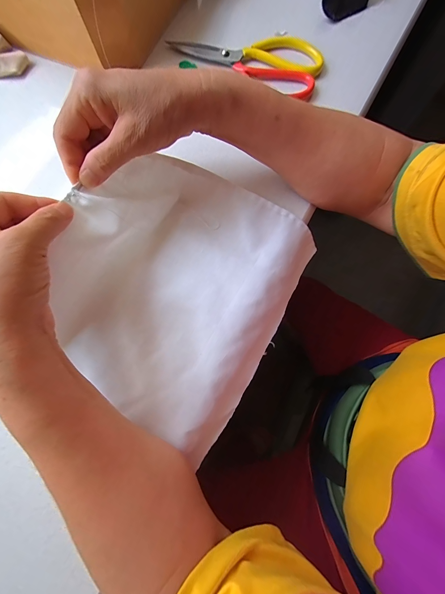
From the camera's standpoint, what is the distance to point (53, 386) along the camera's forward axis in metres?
0.163

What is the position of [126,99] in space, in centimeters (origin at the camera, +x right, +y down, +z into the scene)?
(-7.0, -14.4, 18.9)

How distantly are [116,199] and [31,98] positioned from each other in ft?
0.860

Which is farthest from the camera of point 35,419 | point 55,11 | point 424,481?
point 55,11

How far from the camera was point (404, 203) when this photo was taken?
25.5 cm

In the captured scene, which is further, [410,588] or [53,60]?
[53,60]

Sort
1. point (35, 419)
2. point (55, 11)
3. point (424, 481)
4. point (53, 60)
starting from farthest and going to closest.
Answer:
1. point (53, 60)
2. point (55, 11)
3. point (424, 481)
4. point (35, 419)

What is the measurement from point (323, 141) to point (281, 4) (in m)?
0.376

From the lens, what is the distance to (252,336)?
26.1 centimetres

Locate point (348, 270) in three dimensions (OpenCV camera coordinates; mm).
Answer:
(298, -62, 611)

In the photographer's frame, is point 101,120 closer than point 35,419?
No

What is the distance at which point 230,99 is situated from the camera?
20.6 cm

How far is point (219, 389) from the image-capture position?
245 millimetres

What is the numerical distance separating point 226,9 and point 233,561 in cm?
72.5

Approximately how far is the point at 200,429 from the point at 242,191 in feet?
0.794

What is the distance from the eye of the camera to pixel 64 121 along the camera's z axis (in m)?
0.195

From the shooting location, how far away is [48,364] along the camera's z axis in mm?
168

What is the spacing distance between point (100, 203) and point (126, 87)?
8.8 centimetres

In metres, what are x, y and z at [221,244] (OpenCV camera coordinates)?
(-0.001, -0.055, 0.274)

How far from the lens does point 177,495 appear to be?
0.191m

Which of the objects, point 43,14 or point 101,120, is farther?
point 43,14

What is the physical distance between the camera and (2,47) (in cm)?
34.0

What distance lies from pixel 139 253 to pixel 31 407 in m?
0.160
